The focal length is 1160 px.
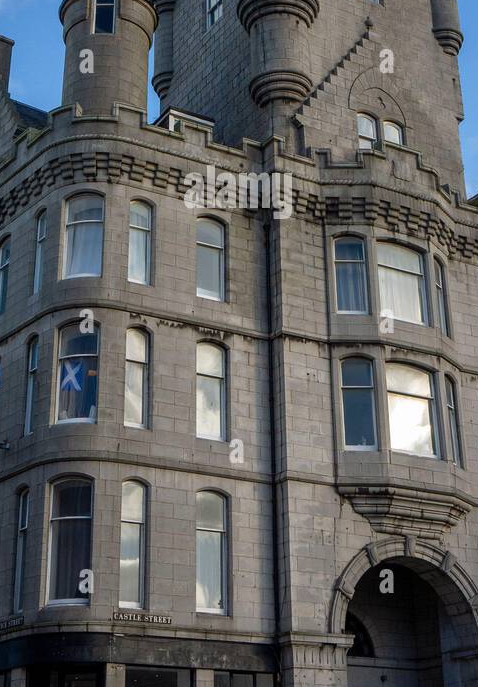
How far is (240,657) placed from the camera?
89.2 feet

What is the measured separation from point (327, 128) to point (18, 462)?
45.1 feet

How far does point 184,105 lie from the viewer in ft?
131

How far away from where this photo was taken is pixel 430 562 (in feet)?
99.2

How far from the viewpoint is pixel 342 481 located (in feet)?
95.9

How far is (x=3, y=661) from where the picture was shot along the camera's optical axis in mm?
26135

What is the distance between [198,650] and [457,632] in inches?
313

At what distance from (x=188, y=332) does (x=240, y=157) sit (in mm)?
5623

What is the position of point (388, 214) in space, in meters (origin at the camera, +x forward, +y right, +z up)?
(31.87, 4.14, 3.57)

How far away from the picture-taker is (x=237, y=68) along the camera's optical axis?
36.4 meters

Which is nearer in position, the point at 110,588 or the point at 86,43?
the point at 110,588

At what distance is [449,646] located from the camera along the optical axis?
102 feet

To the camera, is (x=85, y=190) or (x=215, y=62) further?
(x=215, y=62)

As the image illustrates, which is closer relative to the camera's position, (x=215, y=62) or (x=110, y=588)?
(x=110, y=588)

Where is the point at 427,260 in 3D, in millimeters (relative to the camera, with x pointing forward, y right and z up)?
(32457, 5294, 2337)

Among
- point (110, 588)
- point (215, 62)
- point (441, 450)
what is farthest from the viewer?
point (215, 62)

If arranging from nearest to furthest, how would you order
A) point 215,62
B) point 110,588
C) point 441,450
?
point 110,588 < point 441,450 < point 215,62

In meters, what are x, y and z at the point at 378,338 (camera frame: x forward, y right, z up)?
(30.46, 3.65, 0.15)

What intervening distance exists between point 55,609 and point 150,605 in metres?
2.13

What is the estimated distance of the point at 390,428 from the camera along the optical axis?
99.2 ft

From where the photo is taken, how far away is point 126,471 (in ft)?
88.8

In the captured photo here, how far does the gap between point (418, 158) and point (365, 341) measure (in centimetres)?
638

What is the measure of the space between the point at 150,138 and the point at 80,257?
3717 millimetres
